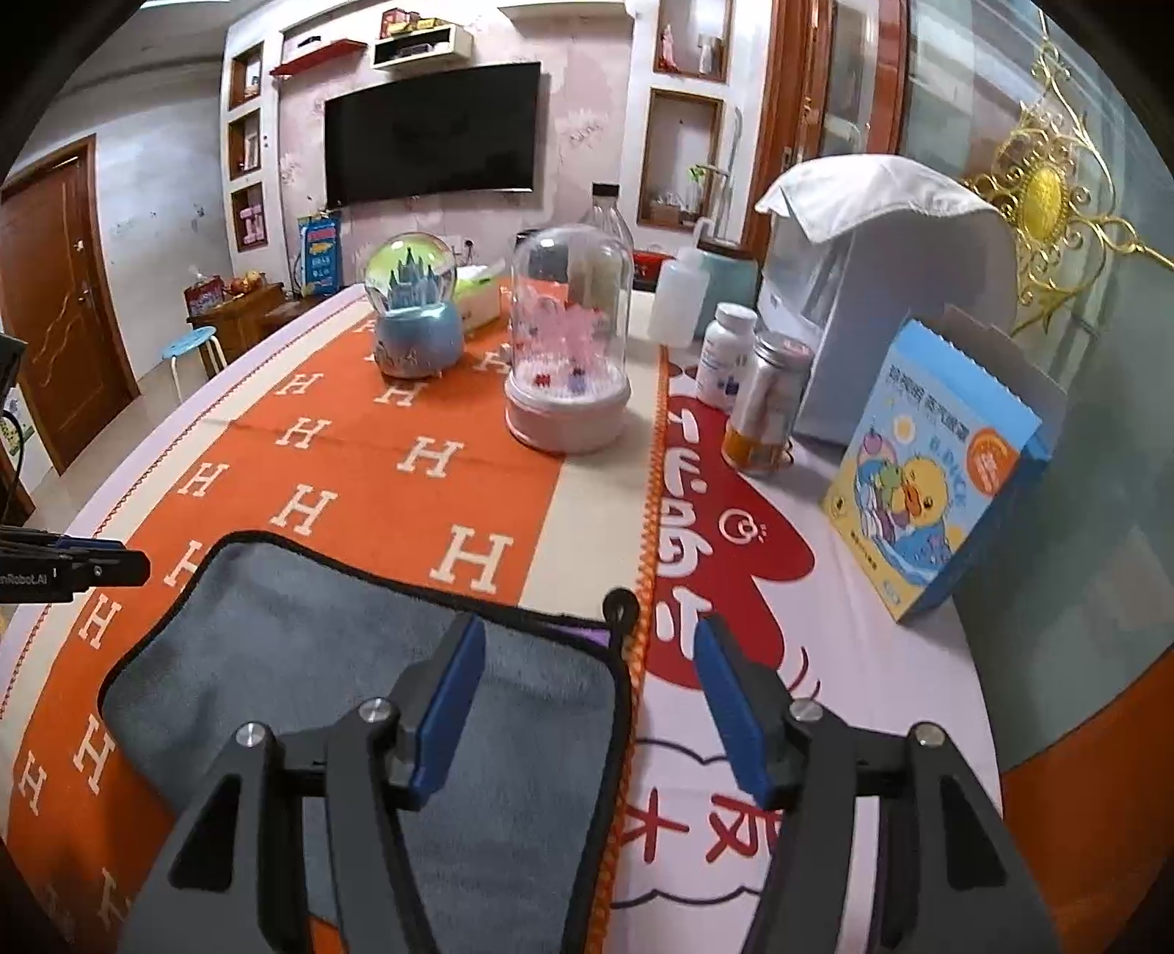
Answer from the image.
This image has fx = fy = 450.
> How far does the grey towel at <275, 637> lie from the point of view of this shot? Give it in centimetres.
I'd say 20.4 centimetres.
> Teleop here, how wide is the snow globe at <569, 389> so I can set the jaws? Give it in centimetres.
9.2 centimetres or so.
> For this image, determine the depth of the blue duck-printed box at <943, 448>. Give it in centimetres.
21.1 centimetres.
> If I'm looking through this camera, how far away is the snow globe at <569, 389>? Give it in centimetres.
Approximately 35.0 centimetres.
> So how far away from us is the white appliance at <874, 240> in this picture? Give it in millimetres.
254 millimetres.
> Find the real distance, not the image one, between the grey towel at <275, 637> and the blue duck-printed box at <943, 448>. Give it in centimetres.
Estimated: 41.4 centimetres.
